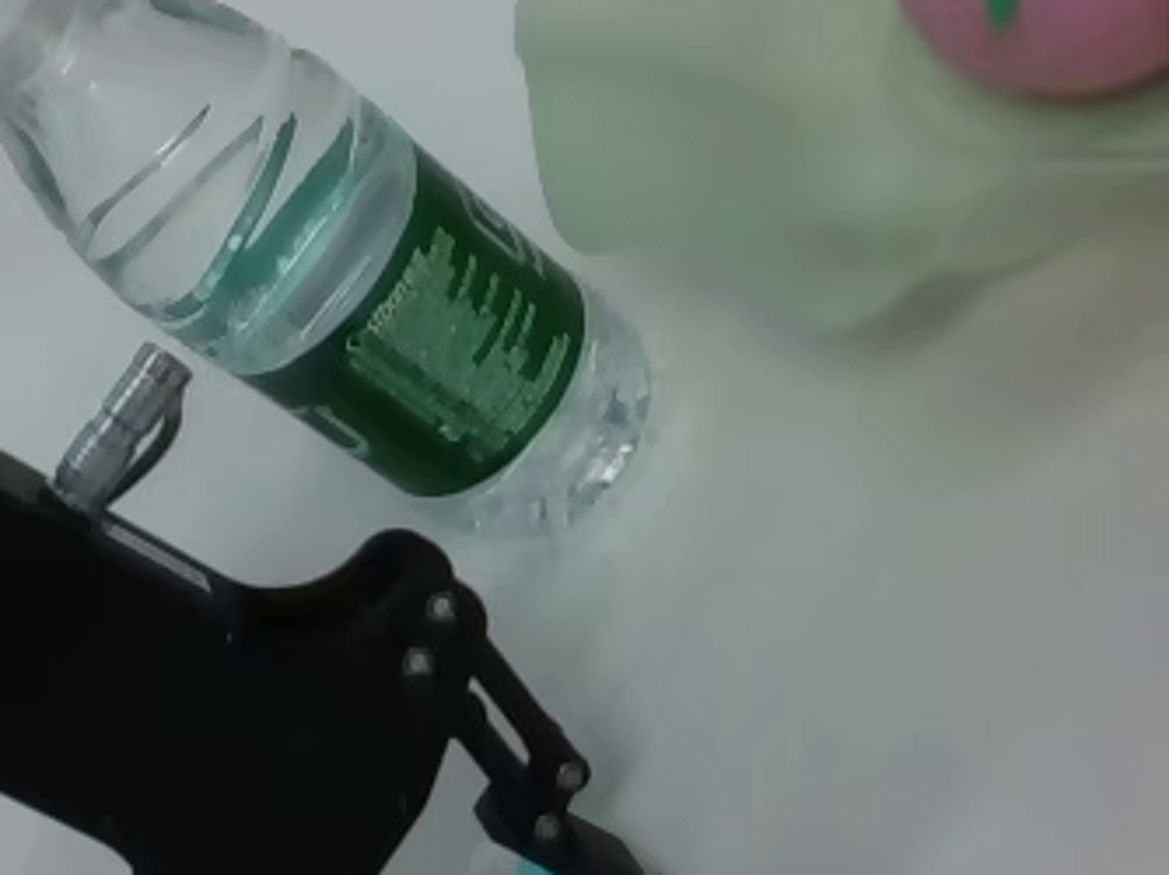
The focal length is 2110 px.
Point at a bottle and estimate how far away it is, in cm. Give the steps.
Pixel: (236, 190)
Edge pixels: (155, 321), (350, 87)
Span in the image = √((350 − 155)² + (321 − 87)²) = 305 px
Actual span ≈ 5.7 cm
Distance = focal length × actual span / span in the image = 2110 × 5.7 / 305 = 39.4 cm
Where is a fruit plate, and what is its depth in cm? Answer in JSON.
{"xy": [743, 110], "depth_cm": 45.5}
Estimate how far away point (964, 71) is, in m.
0.408
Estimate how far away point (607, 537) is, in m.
0.446
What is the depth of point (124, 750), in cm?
31.7
